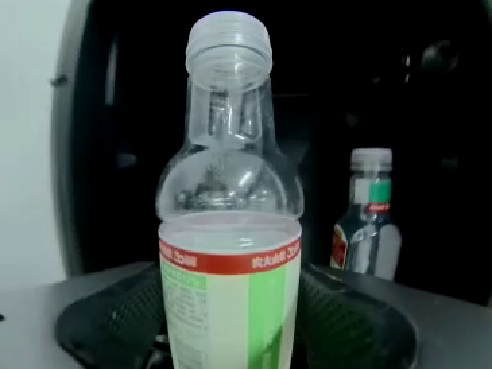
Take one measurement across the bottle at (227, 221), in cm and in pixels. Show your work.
Real size ≈ 4.8 cm
Opposite edges: (162, 221), (297, 221)
Apparent size = 297 − 162 = 135 px
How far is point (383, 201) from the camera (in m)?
0.165
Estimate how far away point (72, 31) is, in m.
0.133
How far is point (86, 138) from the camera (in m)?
0.148
